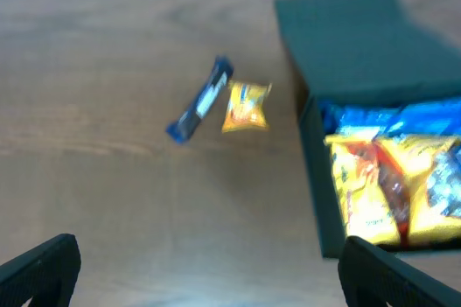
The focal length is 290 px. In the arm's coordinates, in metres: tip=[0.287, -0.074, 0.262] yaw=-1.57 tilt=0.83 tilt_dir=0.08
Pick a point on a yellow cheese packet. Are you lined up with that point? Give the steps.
Yellow cheese packet: at (248, 94)
Going straight down, the gripper lands at: (223, 256)
Error right in the image: about 0.038 m
Error up in the image: about 0.210 m
Image right, in the arm's axes = (cos(yaw), sin(yaw)) = (cos(-1.57), sin(-1.57)) = (0.001, -1.000)
Image up, in the arm's axes = (-sin(yaw), cos(yaw)) = (1.000, 0.001)
Move = error right * image right + error up * image up = 0.038 * (0.001, -1.000) + 0.210 * (1.000, 0.001) = (0.210, -0.038) m
Target = tip + move = (0.287, -0.074) + (0.210, -0.038) = (0.497, -0.112) m
Distance to move = sqrt(0.210^2 + (-0.038)^2) = 0.213 m
Lined up (within 0.02 m)? 0.213 >= 0.02, so no
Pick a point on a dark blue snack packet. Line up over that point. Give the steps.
Dark blue snack packet: at (180, 130)
Going straight down, the gripper lands at: (223, 256)
Error right in the image: about -0.055 m
Error up in the image: about 0.161 m
Image right, in the arm's axes = (cos(yaw), sin(yaw)) = (cos(-1.57), sin(-1.57)) = (0.001, -1.000)
Image up, in the arm's axes = (-sin(yaw), cos(yaw)) = (1.000, 0.001)
Move = error right * image right + error up * image up = -0.055 * (0.001, -1.000) + 0.161 * (1.000, 0.001) = (0.161, 0.055) m
Target = tip + move = (0.287, -0.074) + (0.161, 0.055) = (0.448, -0.019) m
Distance to move = sqrt(0.161^2 + 0.055^2) = 0.170 m
Lined up before the move (within 0.02 m)? 0.170 >= 0.02, so no
